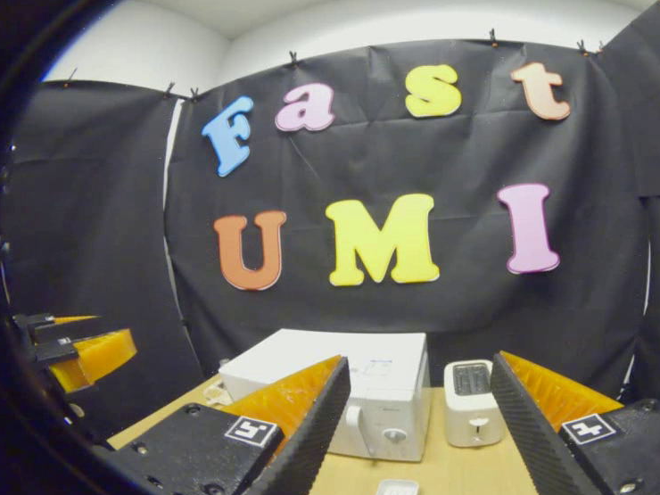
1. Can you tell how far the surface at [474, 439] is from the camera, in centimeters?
Approximately 39.5cm
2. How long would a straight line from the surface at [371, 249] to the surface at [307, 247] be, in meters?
Approximately 0.208m
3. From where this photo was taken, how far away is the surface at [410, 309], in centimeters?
Approximately 84.8cm
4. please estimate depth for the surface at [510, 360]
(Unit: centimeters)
Approximately 11.1cm
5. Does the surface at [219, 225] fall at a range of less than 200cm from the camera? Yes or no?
Yes
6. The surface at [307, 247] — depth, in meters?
Approximately 0.928m
